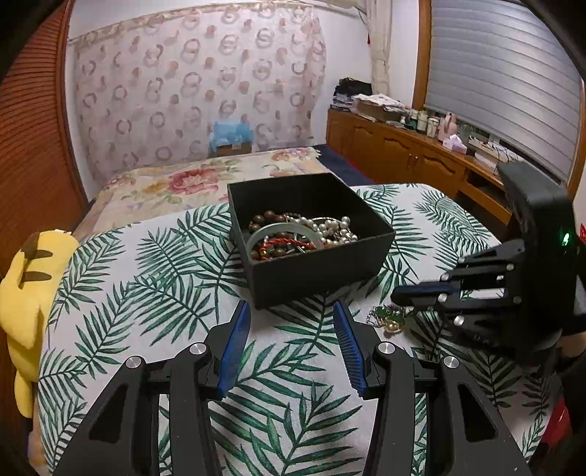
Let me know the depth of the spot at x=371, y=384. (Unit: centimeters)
Close to 6.3 centimeters.

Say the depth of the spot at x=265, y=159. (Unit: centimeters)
Around 123.4 centimeters.

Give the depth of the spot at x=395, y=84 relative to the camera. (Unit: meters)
1.516 meters.

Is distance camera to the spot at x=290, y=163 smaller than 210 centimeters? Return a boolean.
true

